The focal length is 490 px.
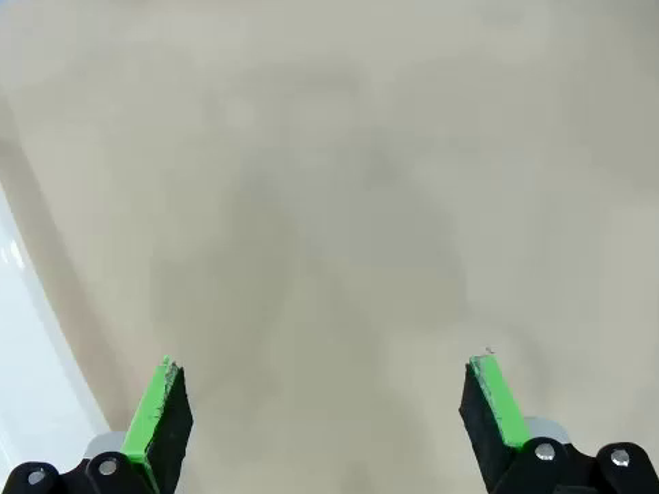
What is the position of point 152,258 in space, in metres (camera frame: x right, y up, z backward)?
(-0.096, -0.006, -0.257)

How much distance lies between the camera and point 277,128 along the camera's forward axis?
10.11 inches

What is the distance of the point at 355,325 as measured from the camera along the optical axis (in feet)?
0.79

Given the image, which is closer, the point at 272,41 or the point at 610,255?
the point at 610,255

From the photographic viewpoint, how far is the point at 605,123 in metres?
0.24

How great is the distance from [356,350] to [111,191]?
0.16 metres

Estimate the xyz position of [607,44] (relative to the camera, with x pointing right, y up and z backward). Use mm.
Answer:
(164, 119, -242)

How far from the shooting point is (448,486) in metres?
0.23

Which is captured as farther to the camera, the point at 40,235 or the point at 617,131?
the point at 40,235

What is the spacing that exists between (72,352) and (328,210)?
168mm

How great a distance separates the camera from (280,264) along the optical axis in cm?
24.9

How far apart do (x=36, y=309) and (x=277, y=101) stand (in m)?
0.18

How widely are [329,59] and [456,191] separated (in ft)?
0.33

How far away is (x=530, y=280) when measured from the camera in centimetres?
23.5

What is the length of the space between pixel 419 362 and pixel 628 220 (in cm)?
13.6

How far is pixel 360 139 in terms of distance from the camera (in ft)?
0.82

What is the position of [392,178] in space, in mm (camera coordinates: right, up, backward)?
(32, 35, -248)

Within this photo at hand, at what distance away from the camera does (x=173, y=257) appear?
0.839 feet

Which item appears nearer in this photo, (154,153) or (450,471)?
(450,471)

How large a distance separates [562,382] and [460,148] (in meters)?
0.13

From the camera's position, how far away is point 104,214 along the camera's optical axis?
10.36 inches
